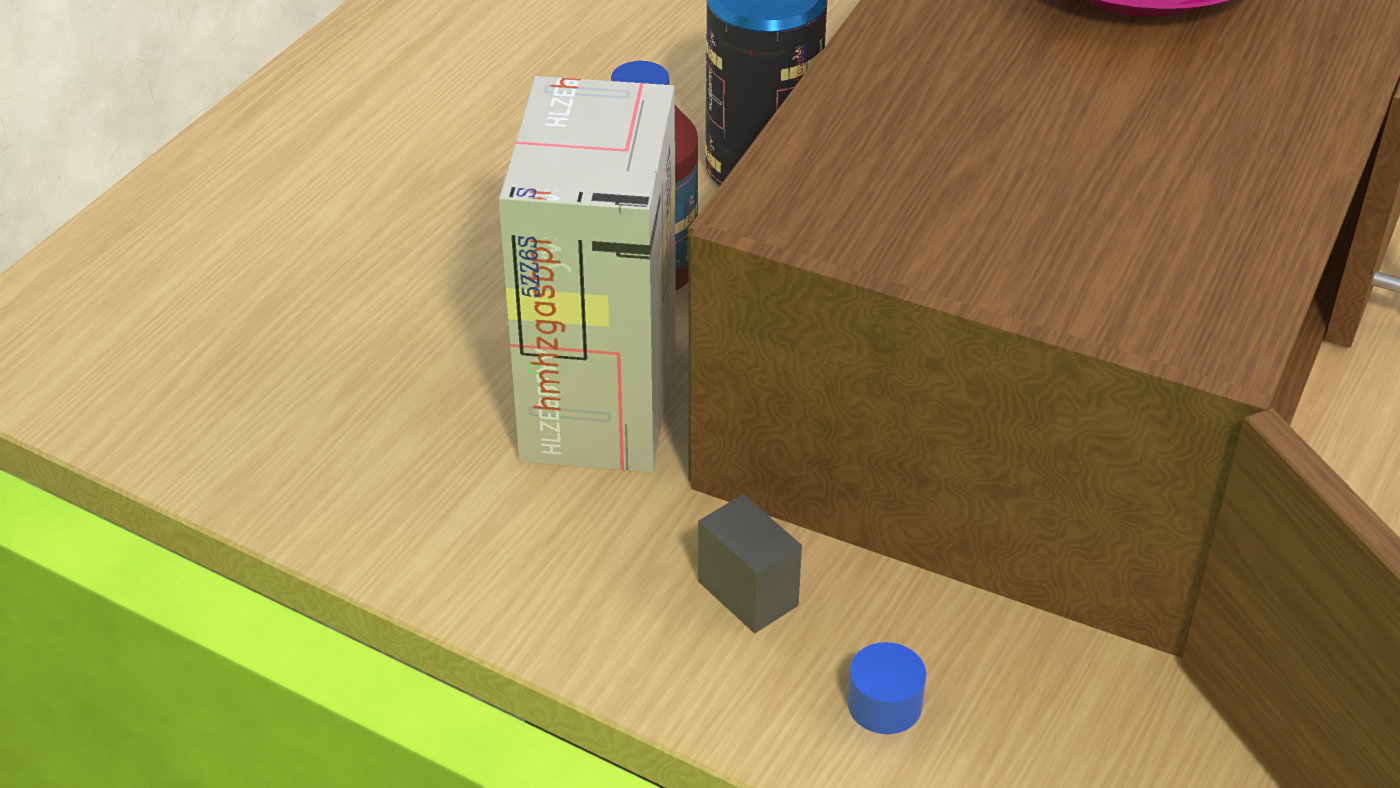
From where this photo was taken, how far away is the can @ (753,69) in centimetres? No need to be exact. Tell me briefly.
114 centimeters.

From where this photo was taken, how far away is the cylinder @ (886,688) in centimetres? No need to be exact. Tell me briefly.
92 centimeters.

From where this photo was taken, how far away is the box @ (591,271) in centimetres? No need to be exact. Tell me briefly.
96 centimeters.

